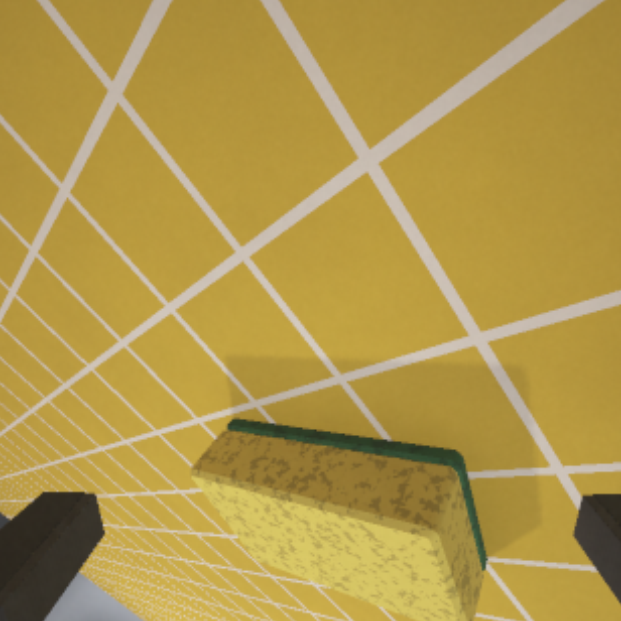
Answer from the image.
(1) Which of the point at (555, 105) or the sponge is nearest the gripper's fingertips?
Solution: the sponge
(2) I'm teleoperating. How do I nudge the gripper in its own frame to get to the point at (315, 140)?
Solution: left by 0.2 in / up by 2.8 in / forward by 1.3 in
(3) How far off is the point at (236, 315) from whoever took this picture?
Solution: approximately 5.7 in
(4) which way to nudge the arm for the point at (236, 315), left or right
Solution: left
